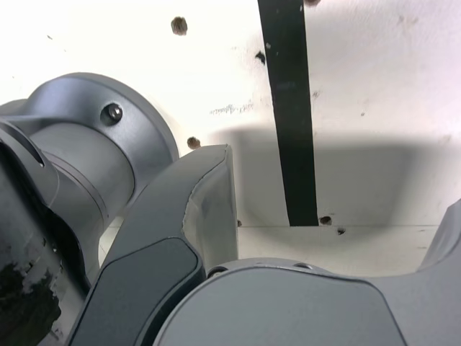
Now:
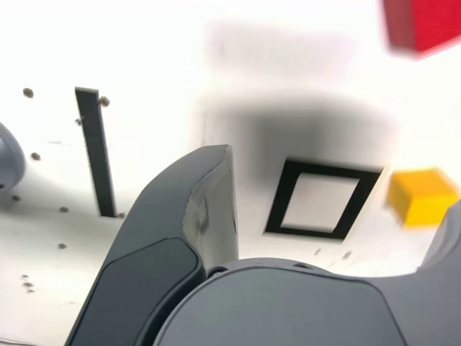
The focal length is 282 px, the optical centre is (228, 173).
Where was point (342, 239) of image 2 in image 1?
out of view
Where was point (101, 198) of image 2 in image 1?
[294, 197]
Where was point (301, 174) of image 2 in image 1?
out of view
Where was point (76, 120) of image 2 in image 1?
[258, 55]
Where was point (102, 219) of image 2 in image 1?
[292, 232]
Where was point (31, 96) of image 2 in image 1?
[183, 31]
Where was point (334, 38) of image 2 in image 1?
out of view
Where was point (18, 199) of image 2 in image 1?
hidden
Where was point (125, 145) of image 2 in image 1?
[347, 84]
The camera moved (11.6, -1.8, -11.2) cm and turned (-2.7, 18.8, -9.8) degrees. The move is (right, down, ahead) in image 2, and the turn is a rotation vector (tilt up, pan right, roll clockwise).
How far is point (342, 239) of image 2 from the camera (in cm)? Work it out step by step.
In image 1: out of view, so can't triangulate
Estimated depth: about 33.3 cm
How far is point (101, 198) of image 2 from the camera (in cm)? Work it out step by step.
In image 1: (294, 197)
Lens distortion: small
With the camera's turn undone = (294, 197) rotated by (2.7, -18.8, 9.8) degrees = (197, 186)
Disparity in x = 197 - 101 = 96 px
Pixels from centre = 197 - 228 = -31 px
Depth = (focal length * move right - pixels from centre * move ahead) / disparity = (282 * 11.6 - (-31) * (-11.2)) / 96 = (3271.2 - 347.2) / 96 = 2924 / 96 = 30.5 cm
